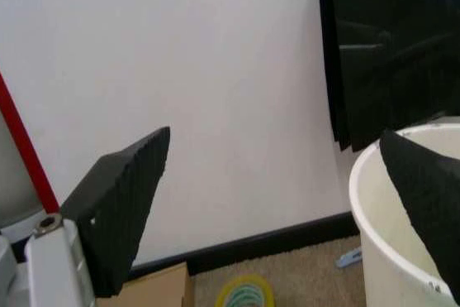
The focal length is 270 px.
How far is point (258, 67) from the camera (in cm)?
52.9
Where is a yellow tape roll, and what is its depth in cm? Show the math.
Pixel: (247, 289)
Edges: (219, 294), (272, 294)
Span in the image = 272 - 219 = 53 px
Physical span ≈ 11.4 cm
Depth = focal length * physical span / span in the image = 270 * 11.4 / 53 = 58.1 cm
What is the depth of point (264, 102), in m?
0.552
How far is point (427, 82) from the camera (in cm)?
48.6
